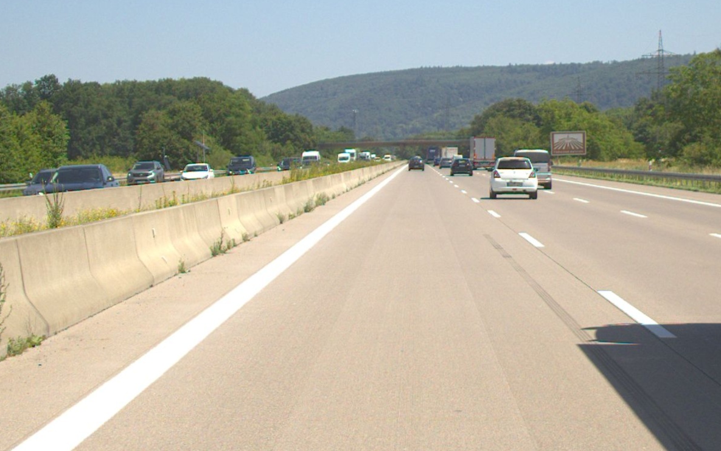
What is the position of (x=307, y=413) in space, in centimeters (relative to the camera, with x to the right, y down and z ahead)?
(-31, 109, 1228)

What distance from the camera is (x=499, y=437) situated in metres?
11.3

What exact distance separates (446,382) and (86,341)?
4125 mm

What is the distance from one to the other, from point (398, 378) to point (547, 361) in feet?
5.43

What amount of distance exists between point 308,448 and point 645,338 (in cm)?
706

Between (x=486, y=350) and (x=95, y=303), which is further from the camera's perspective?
(x=95, y=303)

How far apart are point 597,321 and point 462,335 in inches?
80.2

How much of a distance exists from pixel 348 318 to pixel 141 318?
1912 mm

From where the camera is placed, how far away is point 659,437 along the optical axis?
443 inches

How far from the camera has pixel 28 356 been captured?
15.7m

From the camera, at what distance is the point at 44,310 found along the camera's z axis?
17.0 meters

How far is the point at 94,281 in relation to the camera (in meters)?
19.7

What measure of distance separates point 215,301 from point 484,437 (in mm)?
10326

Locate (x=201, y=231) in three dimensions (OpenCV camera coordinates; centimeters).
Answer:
(-222, 8, 2925)

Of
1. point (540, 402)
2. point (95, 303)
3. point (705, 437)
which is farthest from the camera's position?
point (95, 303)

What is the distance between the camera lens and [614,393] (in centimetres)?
1338

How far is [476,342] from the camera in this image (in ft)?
55.6

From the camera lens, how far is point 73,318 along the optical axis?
58.9 feet

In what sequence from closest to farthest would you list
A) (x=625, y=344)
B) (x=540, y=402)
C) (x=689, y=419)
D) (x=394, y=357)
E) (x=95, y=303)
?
(x=689, y=419) → (x=540, y=402) → (x=394, y=357) → (x=625, y=344) → (x=95, y=303)

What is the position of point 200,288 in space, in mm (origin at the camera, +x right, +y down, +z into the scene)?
(-1805, 701, 23630)

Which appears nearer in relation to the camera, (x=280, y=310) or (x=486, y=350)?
(x=486, y=350)

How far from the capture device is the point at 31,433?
1137 cm

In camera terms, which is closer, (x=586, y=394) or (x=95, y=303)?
(x=586, y=394)
